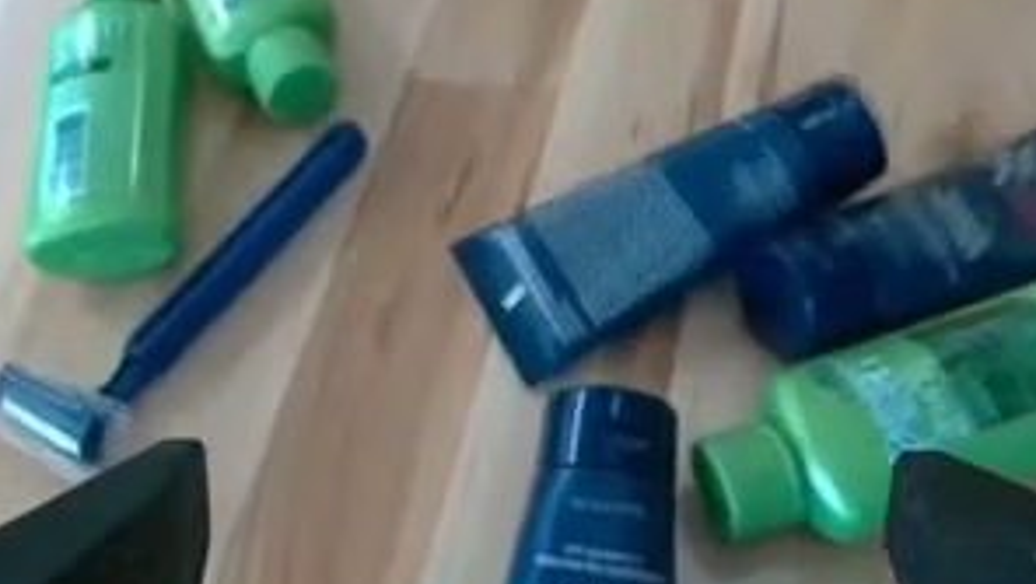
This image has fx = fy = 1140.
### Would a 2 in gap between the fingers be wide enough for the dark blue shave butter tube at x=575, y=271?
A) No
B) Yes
B

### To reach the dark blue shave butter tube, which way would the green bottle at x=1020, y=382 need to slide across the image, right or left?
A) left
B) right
A

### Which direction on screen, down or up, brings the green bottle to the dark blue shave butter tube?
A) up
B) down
A

